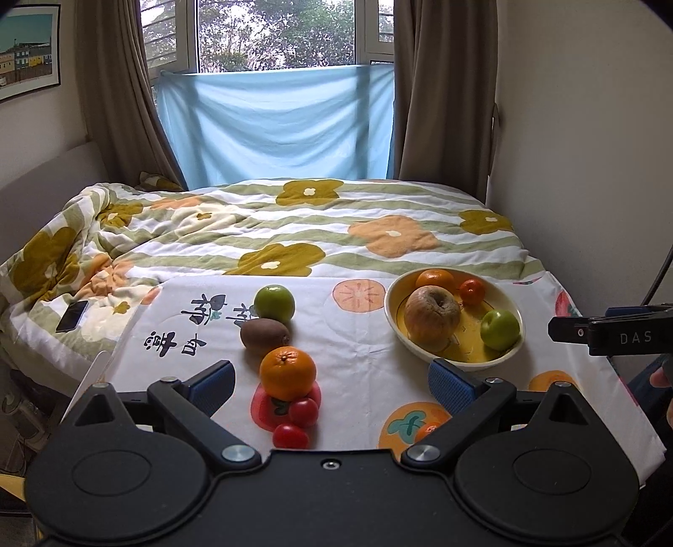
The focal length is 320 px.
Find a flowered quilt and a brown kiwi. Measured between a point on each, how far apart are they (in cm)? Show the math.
Flowered quilt: at (294, 227), depth ~ 105.9 cm
Brown kiwi: at (264, 333), depth ~ 37.2 cm
Offset in the image plane ~ 27.5 cm
Depth offset = 105.9 - 37.2 = 68.7 cm
Total distance = sqrt(offset in the image plane**2 + depth offset**2) = sqrt(27.5**2 + 68.7**2) = 74.0 cm
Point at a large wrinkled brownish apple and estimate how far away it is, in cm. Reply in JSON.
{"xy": [430, 314], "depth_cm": 34.8}
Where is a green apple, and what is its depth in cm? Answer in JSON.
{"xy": [500, 330], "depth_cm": 34.9}
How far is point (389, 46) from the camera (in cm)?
123.9
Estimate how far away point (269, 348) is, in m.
0.367
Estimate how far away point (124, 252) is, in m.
0.984
